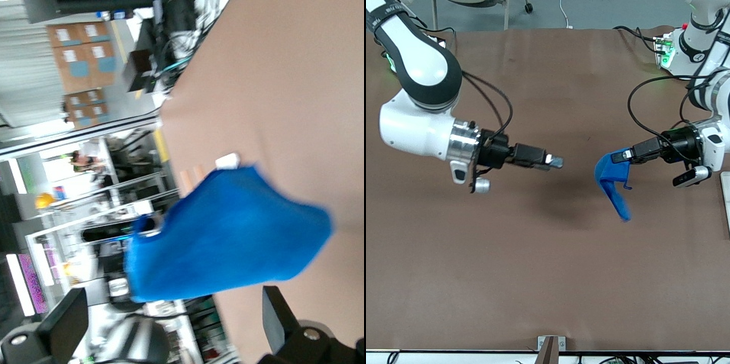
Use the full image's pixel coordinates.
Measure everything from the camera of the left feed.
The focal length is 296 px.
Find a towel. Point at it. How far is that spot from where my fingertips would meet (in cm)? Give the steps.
Where the fingertips would meet: pixel (174, 291), depth ≈ 16.4 cm
Towel: pixel (231, 237), depth ≈ 24.2 cm
Ahead = object depth - fingertip depth = 24.2 - 16.4 = 7.8 cm
Right of the fingertips ≈ 4.1 cm
Down from the fingertips ≈ -1.6 cm
Distance = √(ahead² + right² + down²) = √(7.8² + 4.1² + (-1.6)²) = 9.0 cm
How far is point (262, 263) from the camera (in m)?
0.249
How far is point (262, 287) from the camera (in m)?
0.889
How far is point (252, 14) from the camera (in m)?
0.588
